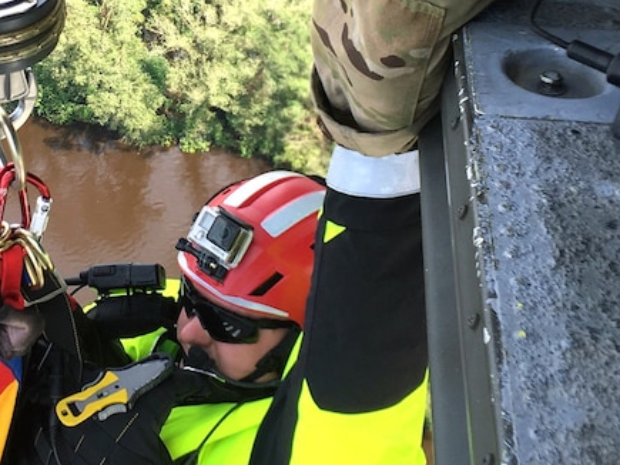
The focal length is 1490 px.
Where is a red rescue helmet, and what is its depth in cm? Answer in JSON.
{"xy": [257, 246], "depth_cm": 205.3}
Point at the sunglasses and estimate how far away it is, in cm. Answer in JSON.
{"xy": [225, 320], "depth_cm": 205.8}
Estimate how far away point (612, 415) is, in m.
0.983
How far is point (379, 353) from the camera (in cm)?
167.7
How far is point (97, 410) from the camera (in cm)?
195.8
